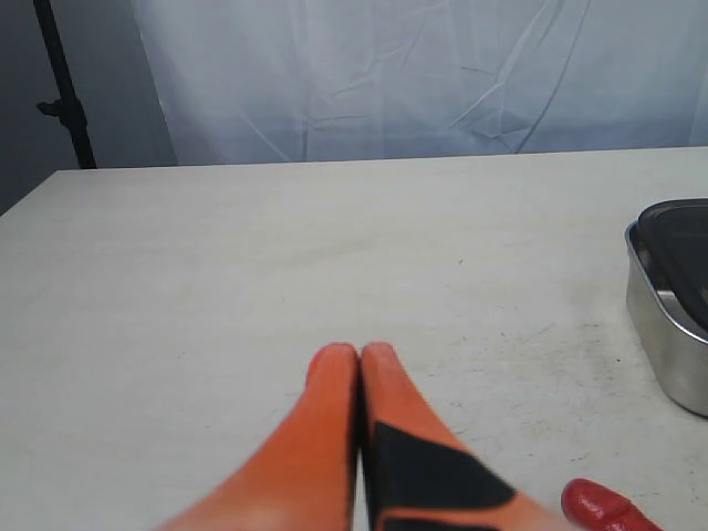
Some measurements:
Lining my fingers up with the lid at 672,226 takes a sideways move of 21.0 cm to the right.
The along-axis distance from the fingertips to the lid at 672,226 works out to 24.4 cm.
